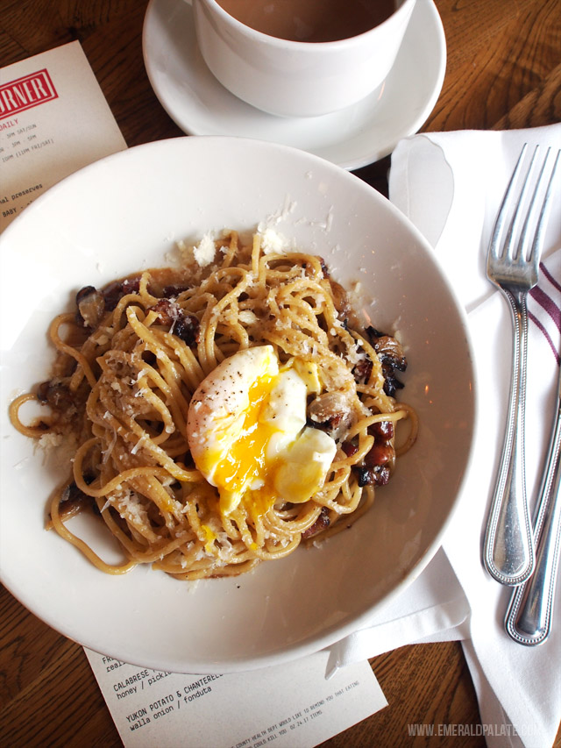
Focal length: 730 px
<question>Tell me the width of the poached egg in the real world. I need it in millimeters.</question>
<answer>63 millimeters.</answer>
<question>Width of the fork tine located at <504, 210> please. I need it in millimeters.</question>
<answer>5 millimeters.</answer>
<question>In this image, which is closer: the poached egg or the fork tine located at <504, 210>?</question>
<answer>The poached egg.</answer>
